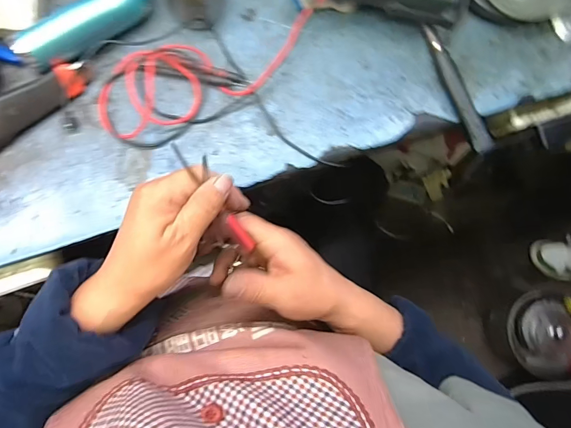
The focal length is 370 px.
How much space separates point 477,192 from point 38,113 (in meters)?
1.29

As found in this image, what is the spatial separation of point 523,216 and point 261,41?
4.053 feet

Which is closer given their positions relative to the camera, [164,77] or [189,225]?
[189,225]

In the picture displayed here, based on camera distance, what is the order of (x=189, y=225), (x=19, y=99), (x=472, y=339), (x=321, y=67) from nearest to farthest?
(x=189, y=225), (x=19, y=99), (x=321, y=67), (x=472, y=339)

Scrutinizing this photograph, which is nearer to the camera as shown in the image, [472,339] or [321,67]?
[321,67]

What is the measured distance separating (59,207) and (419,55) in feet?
1.42

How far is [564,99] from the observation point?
1.611 ft

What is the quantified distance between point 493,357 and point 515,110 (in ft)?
3.27

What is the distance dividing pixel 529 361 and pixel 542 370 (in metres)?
0.04

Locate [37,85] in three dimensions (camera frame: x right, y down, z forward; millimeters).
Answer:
(-248, -128, 361)

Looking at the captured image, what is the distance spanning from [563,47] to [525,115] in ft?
0.28

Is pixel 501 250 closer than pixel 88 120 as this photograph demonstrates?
No

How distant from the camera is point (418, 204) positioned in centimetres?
127.9

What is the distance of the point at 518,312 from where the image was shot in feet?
3.68

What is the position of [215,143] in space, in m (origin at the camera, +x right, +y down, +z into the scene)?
(-0.076, -0.077, 0.401)

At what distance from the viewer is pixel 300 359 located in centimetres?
30.8

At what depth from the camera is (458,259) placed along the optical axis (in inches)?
50.82

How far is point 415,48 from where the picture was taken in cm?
44.9

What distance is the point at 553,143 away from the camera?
128.2cm

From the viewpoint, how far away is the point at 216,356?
321mm

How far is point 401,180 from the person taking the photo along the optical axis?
4.186ft

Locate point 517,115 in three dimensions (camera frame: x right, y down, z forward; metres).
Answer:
(0.294, -0.124, 0.490)

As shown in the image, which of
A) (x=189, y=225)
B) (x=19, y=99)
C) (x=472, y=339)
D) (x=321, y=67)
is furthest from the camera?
(x=472, y=339)
